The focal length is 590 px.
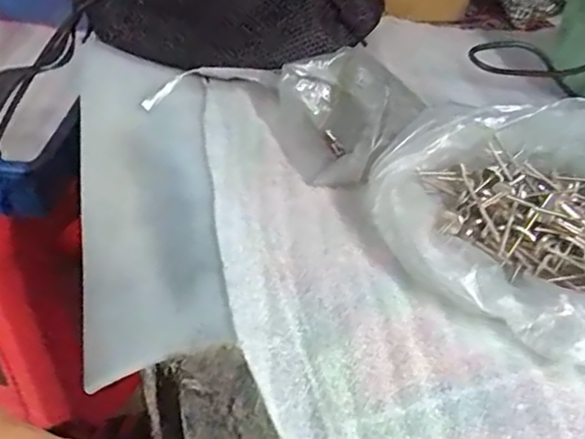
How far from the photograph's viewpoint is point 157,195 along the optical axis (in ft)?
1.207

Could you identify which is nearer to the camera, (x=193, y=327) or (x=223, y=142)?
(x=193, y=327)

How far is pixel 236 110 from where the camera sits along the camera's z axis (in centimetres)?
44.7

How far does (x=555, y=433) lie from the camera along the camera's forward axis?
0.256 meters

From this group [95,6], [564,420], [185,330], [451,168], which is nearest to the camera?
[564,420]

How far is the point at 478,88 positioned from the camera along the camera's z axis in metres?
0.494

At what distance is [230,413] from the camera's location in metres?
0.248

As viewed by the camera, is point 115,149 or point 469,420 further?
point 115,149

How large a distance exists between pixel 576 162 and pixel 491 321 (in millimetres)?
132

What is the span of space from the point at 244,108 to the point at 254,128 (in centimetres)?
2.6

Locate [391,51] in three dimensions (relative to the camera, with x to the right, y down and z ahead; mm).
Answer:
(91, -155, 537)

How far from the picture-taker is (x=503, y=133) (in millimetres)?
370

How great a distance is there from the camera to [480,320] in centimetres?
30.1

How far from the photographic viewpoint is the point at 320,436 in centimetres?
25.9

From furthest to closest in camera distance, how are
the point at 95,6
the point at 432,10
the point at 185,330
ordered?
the point at 432,10 → the point at 95,6 → the point at 185,330

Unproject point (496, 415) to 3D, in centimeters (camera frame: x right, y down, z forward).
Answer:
(9.4, 9.1, 26.4)

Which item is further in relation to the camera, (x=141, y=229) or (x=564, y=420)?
(x=141, y=229)

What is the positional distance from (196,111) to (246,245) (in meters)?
0.148

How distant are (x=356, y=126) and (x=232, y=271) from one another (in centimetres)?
15.9

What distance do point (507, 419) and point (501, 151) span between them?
0.590 ft

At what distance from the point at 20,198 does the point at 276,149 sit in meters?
0.279

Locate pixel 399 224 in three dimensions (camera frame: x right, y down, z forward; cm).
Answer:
(6.1, 0.3, 33.1)

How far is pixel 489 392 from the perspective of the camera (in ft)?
0.894
